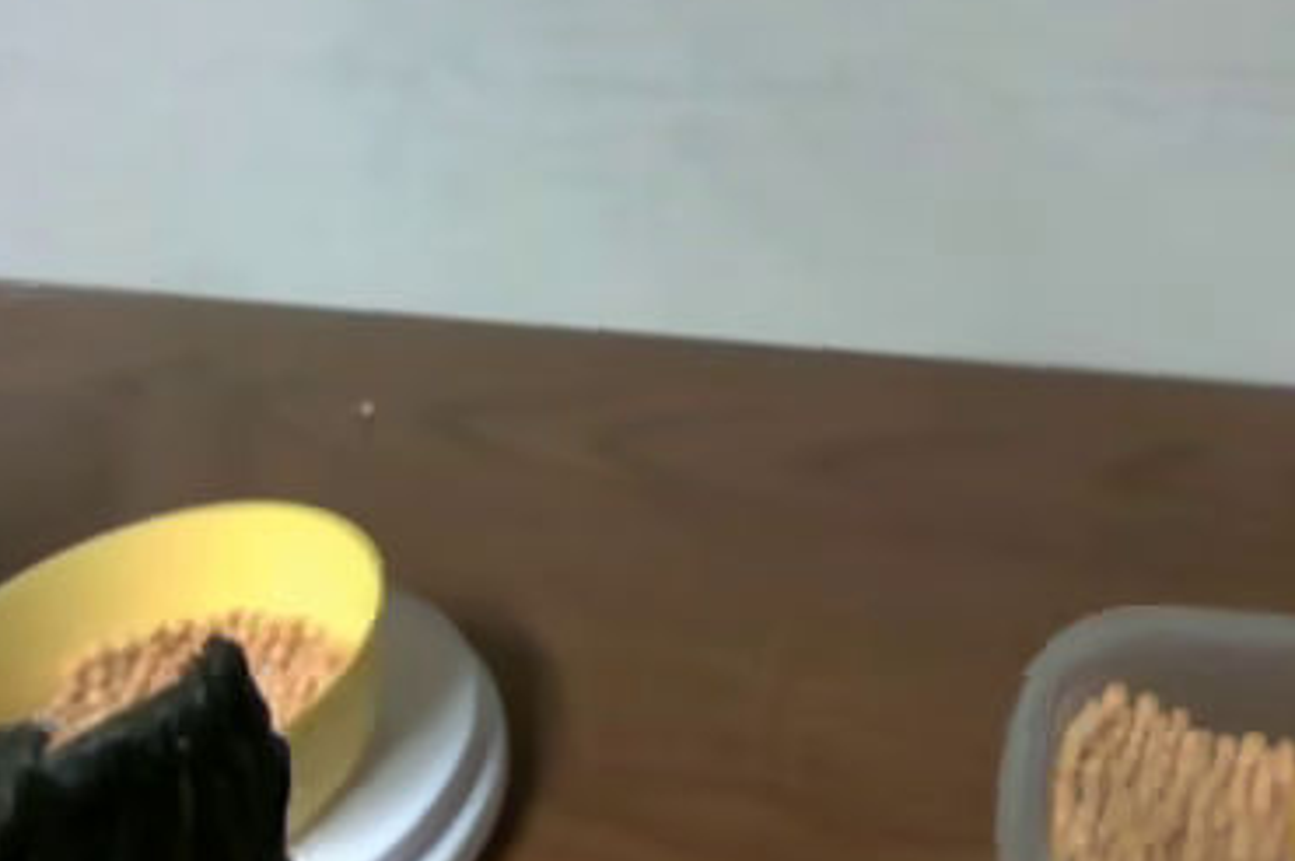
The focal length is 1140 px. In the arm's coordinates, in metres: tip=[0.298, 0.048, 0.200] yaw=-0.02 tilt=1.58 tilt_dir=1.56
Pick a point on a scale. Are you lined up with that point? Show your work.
Scale: at (390, 845)
Where the gripper would land if lowered vertically: below the image
Offset right in the image ≈ -0.120 m
Offset up in the image ≈ 0.145 m
Image right, in the arm's axes = (cos(yaw), sin(yaw)) = (cos(-0.02), sin(-0.02)) = (1.000, -0.020)
Image up, in the arm's axes = (-sin(yaw), cos(yaw)) = (0.020, 1.000)
Move = offset right · image right + offset up · image up = -0.120 · (1.000, -0.020) + 0.145 · (0.020, 1.000) = (-0.117, 0.147) m
Target = tip + move = (0.298, 0.048) + (-0.117, 0.147) = (0.181, 0.195) m
Length of the move = √((-0.117)² + 0.147²) = 0.188 m
Lined up (within 0.02 m)? 0.188 ≥ 0.02, so no
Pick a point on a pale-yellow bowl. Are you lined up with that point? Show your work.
Pale-yellow bowl: at (267, 558)
Where the gripper would land if lowered vertically: below the image
Offset right in the image ≈ -0.174 m
Offset up in the image ≈ 0.216 m
Image right, in the arm's axes = (cos(yaw), sin(yaw)) = (cos(-0.02), sin(-0.02)) = (1.000, -0.020)
Image up, in the arm's axes = (-sin(yaw), cos(yaw)) = (0.020, 1.000)
Move = offset right · image right + offset up · image up = -0.174 · (1.000, -0.020) + 0.216 · (0.020, 1.000) = (-0.170, 0.219) m
Target = tip + move = (0.298, 0.048) + (-0.170, 0.219) = (0.128, 0.267) m
Length of the move = √((-0.170)² + 0.219²) = 0.277 m
Lined up (within 0.02 m)? 0.277 ≥ 0.02, so no
